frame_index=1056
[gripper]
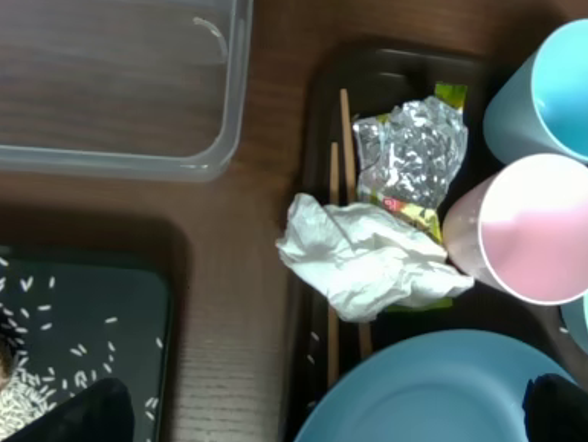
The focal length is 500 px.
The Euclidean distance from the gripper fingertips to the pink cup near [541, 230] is 238 millimeters.
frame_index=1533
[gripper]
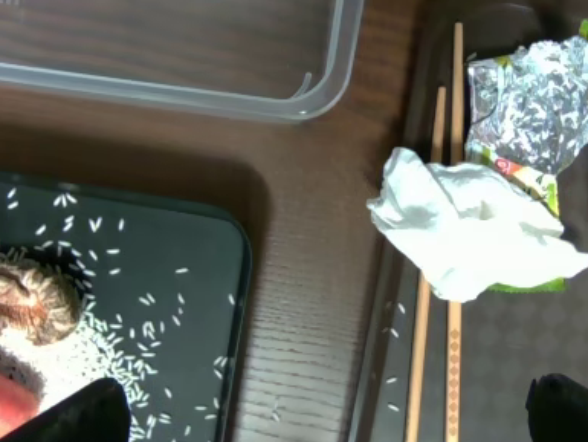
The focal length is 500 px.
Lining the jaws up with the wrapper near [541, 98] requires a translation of 106 millimeters right and 21 millimeters up.
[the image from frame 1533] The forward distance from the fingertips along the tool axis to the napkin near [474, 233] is 148 millimeters.
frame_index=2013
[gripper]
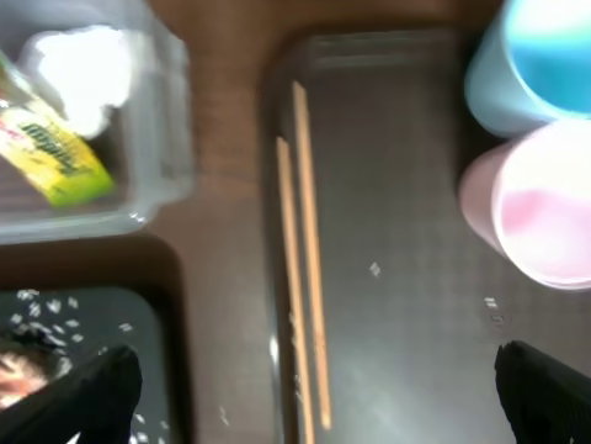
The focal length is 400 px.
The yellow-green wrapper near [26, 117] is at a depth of 231 millimeters.
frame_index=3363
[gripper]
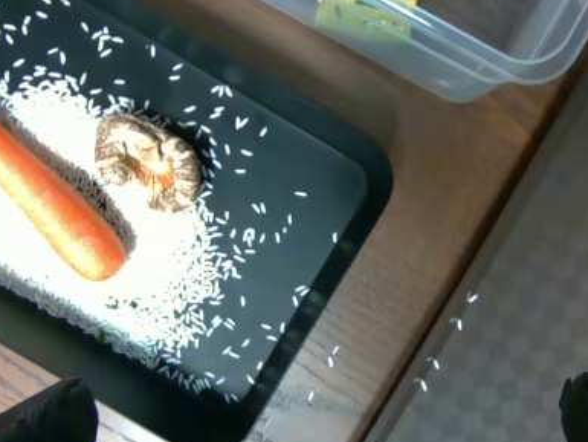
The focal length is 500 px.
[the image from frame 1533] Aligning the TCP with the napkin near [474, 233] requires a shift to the right.
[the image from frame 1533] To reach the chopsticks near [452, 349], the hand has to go right.
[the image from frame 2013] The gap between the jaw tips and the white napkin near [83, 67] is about 248 millimeters.
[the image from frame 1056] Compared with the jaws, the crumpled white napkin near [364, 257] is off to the right.
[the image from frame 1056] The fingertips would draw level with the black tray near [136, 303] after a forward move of 180 millimeters.
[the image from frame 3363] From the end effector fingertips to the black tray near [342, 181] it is 203 millimeters.
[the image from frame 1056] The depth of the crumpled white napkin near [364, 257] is 290 millimeters.
